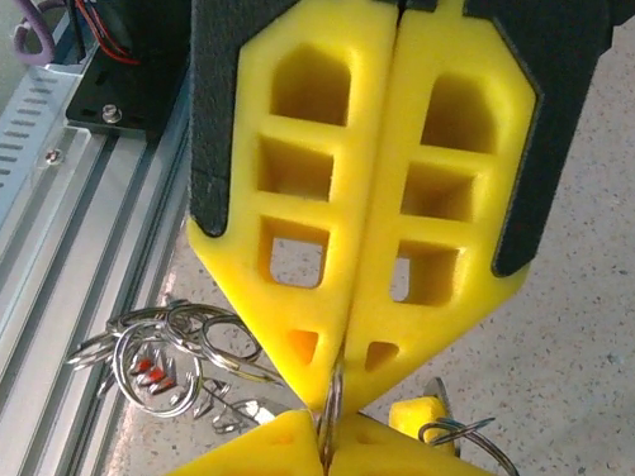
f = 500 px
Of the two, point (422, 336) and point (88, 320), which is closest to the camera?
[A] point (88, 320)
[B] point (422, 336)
[B] point (422, 336)

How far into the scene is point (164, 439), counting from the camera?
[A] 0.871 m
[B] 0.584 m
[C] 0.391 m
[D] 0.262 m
[D] 0.262 m

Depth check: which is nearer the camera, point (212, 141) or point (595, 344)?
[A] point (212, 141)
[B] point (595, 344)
[A] point (212, 141)

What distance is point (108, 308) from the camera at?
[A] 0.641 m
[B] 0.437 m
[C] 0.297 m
[C] 0.297 m

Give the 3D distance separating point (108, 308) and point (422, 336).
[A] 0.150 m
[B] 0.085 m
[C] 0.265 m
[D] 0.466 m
[C] 0.265 m

